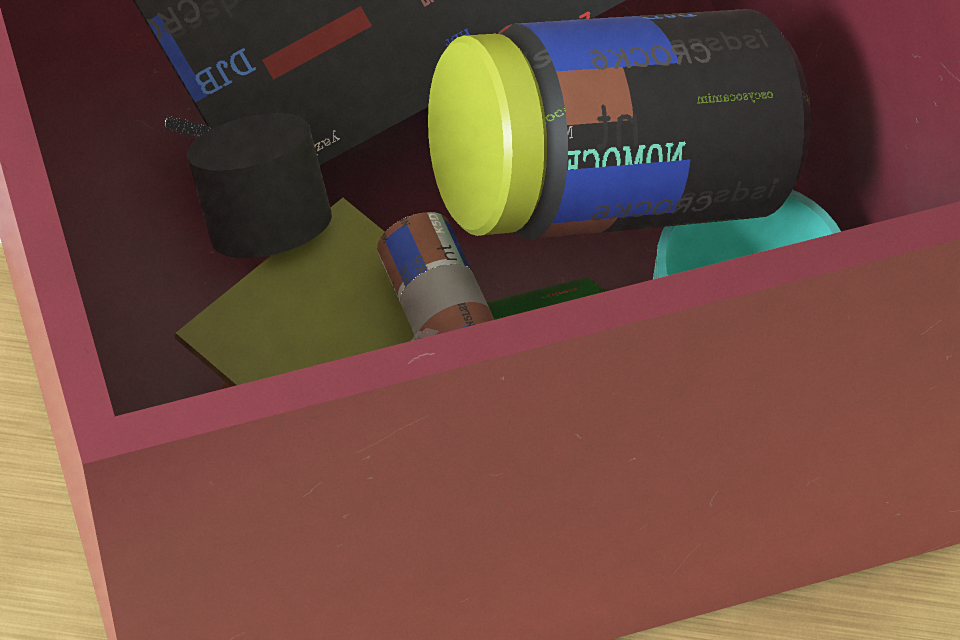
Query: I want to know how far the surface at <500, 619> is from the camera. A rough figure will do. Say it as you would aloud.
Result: ninety-eight centimetres
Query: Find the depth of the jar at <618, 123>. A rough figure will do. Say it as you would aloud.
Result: ninety-four centimetres
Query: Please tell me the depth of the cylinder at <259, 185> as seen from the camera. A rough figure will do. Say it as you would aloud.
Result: ninety-eight centimetres
